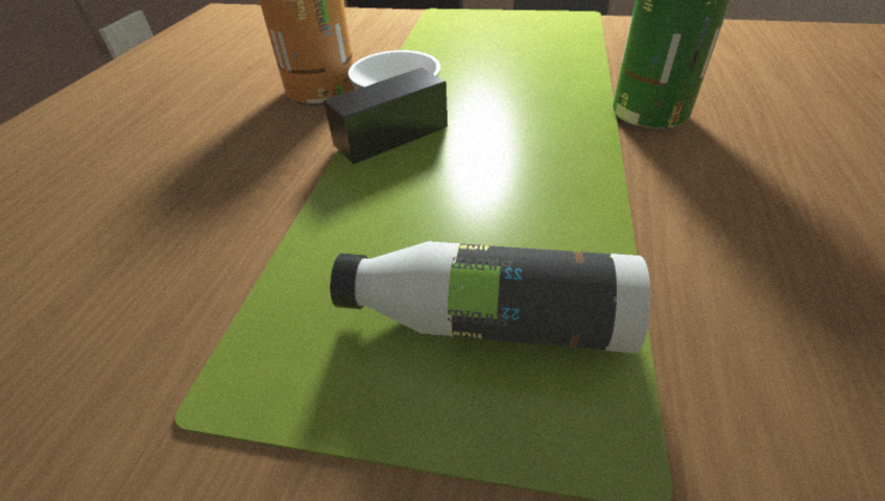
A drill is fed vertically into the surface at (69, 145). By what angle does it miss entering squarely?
0 degrees.
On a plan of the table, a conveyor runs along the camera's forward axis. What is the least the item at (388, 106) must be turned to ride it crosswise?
35 degrees.
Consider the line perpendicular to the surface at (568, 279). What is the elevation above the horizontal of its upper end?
71 degrees.
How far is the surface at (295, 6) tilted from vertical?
0 degrees.
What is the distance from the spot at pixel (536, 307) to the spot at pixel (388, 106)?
22.6 cm.
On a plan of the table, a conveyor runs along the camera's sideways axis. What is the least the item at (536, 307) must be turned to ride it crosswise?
79 degrees.
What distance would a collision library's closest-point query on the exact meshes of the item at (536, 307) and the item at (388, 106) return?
13.7 cm.
